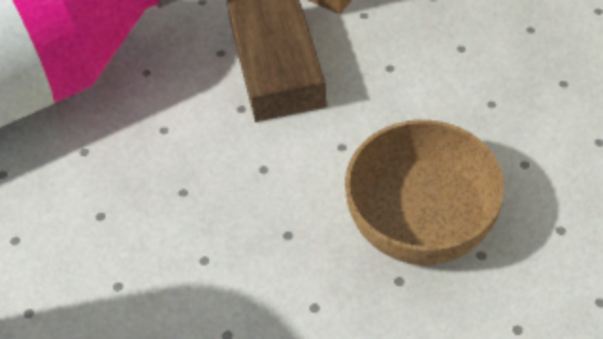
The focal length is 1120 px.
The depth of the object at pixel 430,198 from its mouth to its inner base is 0.020 m.
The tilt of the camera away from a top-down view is 36 degrees.
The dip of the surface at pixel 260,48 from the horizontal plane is 0 degrees.
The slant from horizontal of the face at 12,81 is 77 degrees.
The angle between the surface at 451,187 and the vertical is 90 degrees.
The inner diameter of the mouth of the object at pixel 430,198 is 0.060 m.
